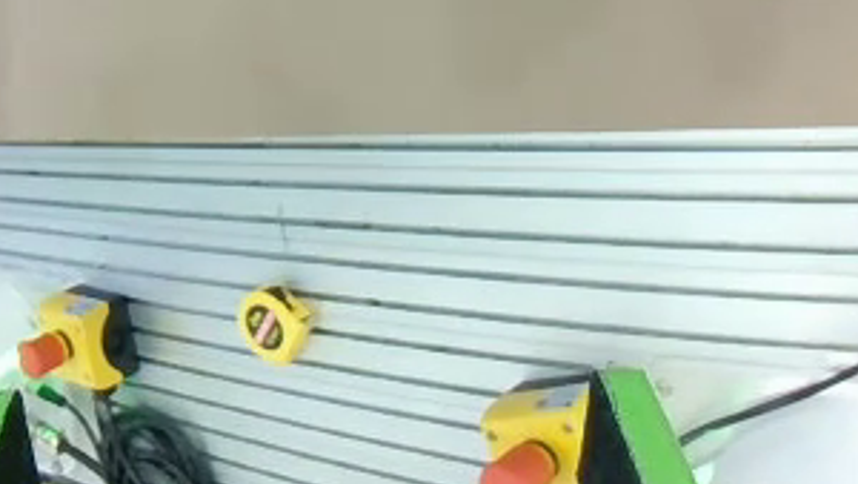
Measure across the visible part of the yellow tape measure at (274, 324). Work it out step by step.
Physical size ~ 6.2 cm
Endpoints: (247, 296), (301, 351)
Size in the image = sqrt((301 - 247)**2 + (351 - 296)**2) = 77 px
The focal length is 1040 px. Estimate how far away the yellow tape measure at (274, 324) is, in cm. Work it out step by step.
Distance from the camera = focal length * physical size / size in the image = 1040 * 6.2 / 77 = 83.7 cm
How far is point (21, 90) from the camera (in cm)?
74.3
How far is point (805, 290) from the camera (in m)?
0.54
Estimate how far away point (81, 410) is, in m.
0.99
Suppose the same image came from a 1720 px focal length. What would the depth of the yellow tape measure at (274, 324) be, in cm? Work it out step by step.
Distance from the camera = focal length * physical size / size in the image = 1720 * 6.2 / 77 = 138.5 cm
